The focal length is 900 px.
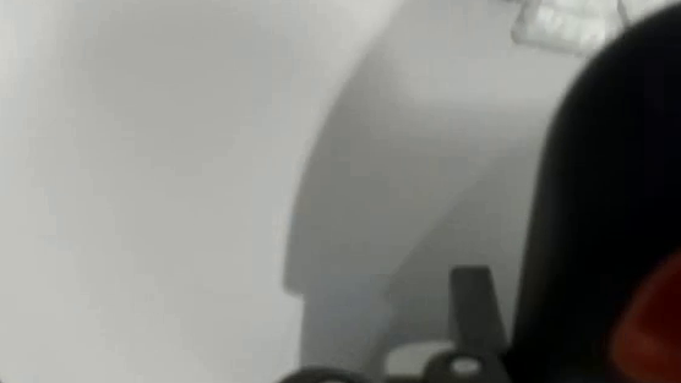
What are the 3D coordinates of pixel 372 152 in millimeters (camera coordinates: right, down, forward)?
(11, -12, 289)

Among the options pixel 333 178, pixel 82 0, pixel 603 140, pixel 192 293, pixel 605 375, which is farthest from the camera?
pixel 192 293

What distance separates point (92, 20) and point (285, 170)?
73 millimetres

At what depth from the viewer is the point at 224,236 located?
1.000 feet

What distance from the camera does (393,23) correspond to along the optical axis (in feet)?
0.886

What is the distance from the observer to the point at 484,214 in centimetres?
29.7

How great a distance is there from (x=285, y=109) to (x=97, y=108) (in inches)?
2.28

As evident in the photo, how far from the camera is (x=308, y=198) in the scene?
0.298 meters

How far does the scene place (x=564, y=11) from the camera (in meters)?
0.265

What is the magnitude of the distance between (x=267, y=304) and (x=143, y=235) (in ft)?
0.157

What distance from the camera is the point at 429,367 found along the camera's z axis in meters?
0.125

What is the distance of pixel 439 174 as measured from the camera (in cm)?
29.2

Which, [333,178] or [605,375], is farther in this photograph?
[333,178]

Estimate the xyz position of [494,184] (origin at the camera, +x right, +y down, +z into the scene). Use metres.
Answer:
(0.051, -0.002, 0.292)

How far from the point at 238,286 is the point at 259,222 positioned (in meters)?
0.027

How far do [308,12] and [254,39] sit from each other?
1.8cm

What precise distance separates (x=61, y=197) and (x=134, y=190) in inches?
0.93

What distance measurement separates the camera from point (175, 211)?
301mm

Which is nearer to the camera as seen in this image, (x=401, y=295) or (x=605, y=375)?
(x=605, y=375)

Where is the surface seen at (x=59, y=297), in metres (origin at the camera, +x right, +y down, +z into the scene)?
(-0.096, 0.037, 0.318)

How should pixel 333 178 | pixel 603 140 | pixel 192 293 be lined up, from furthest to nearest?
pixel 192 293 → pixel 333 178 → pixel 603 140

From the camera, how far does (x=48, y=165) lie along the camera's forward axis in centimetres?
29.6

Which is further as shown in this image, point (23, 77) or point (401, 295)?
point (401, 295)
